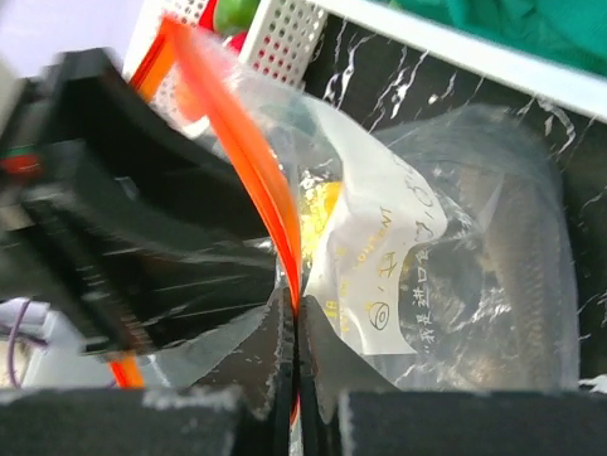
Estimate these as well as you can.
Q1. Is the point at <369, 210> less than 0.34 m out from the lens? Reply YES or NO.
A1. YES

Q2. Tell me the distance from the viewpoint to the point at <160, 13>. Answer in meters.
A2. 0.567 m, roughly.

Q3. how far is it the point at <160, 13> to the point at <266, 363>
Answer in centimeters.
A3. Looks like 56.9 cm.

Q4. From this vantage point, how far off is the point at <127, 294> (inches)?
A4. About 7.0 in from the camera.

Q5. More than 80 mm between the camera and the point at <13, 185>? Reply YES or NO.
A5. YES

